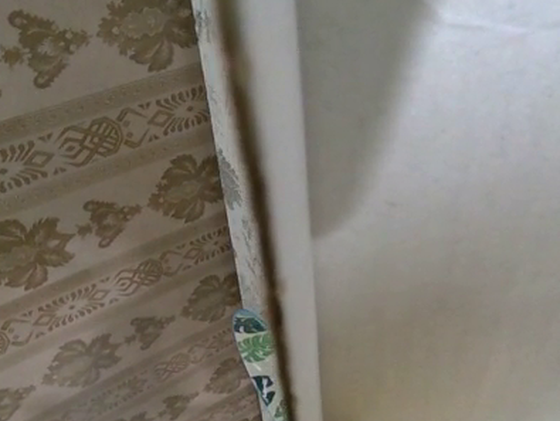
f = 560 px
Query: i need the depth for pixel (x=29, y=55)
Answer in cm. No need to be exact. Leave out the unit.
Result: 36
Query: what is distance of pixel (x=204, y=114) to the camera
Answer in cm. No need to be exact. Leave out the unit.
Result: 44
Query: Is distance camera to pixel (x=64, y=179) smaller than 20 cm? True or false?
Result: false
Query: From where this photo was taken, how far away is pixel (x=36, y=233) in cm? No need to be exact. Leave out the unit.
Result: 42
